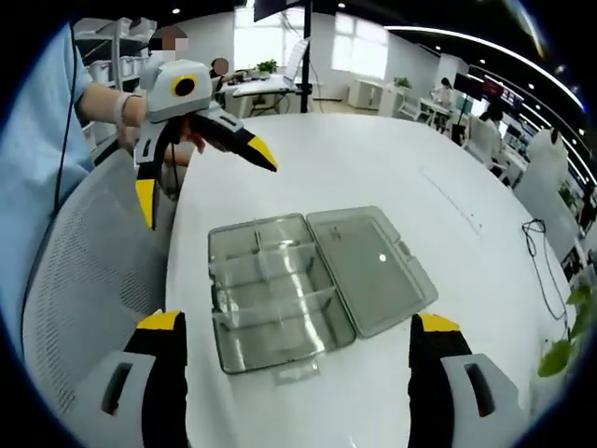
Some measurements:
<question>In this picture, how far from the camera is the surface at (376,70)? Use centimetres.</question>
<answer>Close to 337.9 cm.</answer>
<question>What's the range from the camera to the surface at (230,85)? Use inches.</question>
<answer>That's 72.5 in.</answer>
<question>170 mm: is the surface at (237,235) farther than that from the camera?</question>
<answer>yes</answer>
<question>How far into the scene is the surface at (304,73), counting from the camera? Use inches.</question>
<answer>The camera is 29.4 in from the surface at (304,73).</answer>
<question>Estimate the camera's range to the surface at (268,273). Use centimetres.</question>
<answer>23.1 cm or so.</answer>
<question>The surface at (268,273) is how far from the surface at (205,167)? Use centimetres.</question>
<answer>Straight line: 32.1 cm.</answer>
